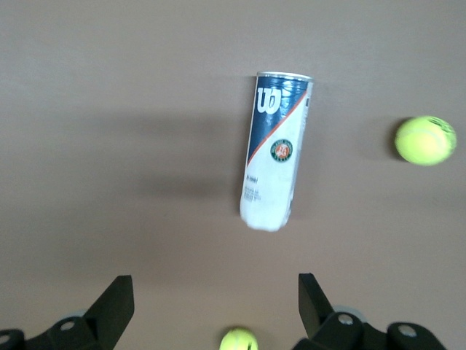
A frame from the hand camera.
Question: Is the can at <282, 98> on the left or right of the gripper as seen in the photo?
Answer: right

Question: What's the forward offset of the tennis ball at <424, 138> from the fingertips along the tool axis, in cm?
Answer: 20.3

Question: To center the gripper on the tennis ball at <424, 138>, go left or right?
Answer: right

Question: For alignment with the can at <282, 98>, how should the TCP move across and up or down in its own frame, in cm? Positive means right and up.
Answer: [6.9, 13.1]

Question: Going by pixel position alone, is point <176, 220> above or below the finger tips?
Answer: above

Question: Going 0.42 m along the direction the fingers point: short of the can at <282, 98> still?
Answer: no

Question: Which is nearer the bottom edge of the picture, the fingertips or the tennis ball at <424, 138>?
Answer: the fingertips

